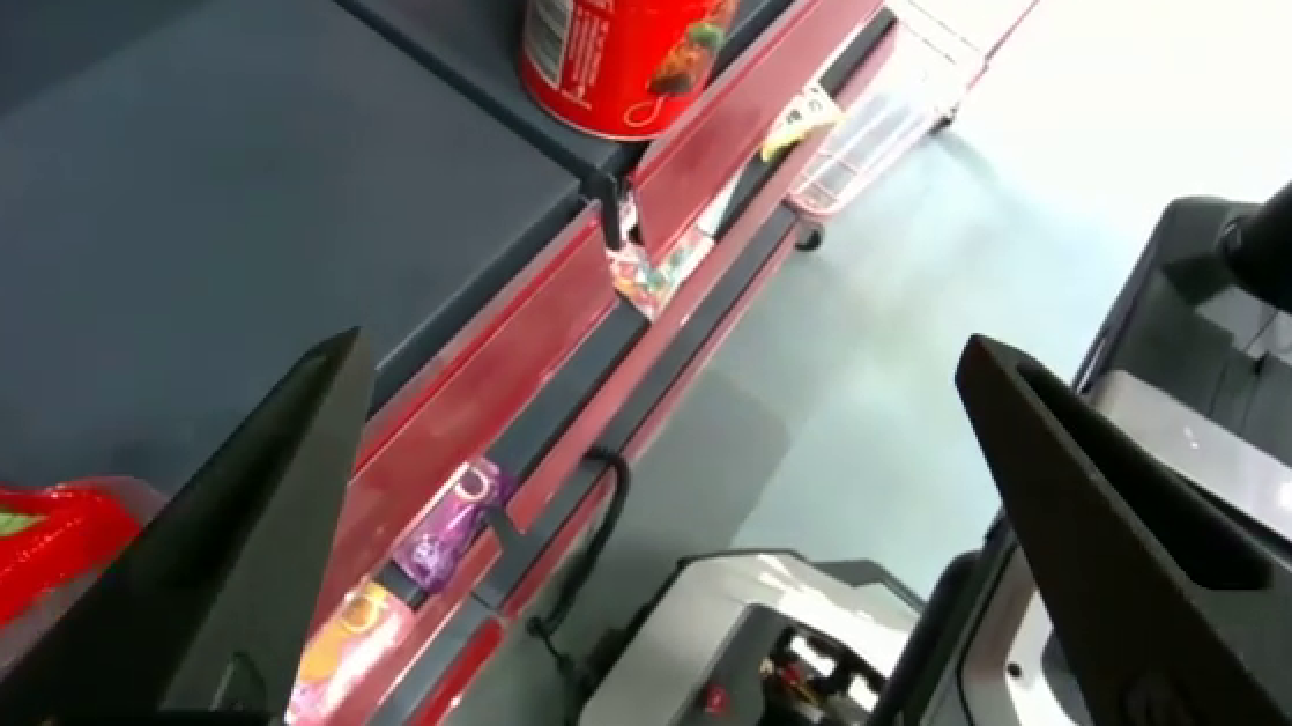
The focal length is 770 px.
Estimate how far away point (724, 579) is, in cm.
96.1
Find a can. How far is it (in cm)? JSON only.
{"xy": [627, 21], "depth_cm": 21.9}
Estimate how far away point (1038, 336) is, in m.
1.582
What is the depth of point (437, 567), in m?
0.579
